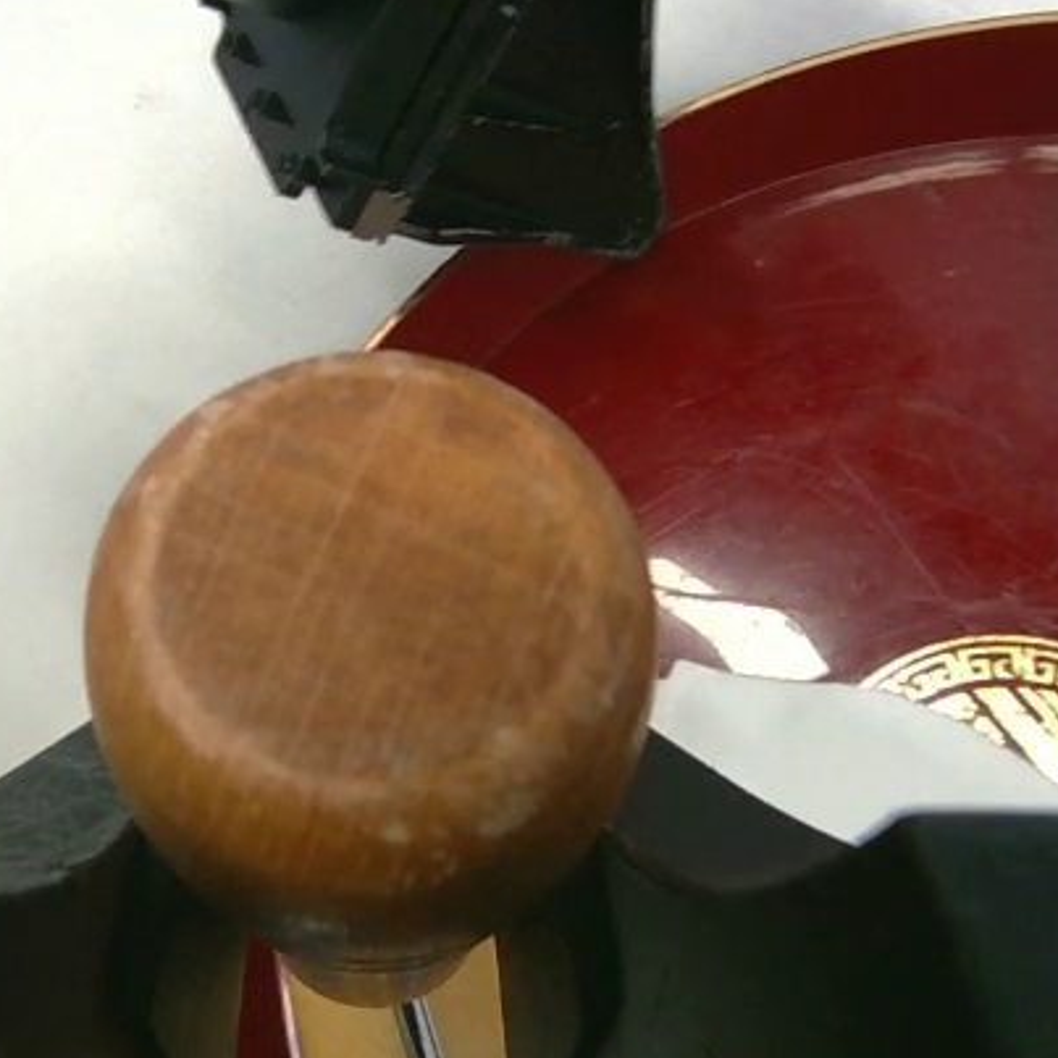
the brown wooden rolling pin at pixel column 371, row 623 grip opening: 4cm
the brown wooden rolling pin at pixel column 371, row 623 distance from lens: 7cm
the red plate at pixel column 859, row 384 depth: 23cm
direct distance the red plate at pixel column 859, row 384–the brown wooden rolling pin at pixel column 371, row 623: 19cm
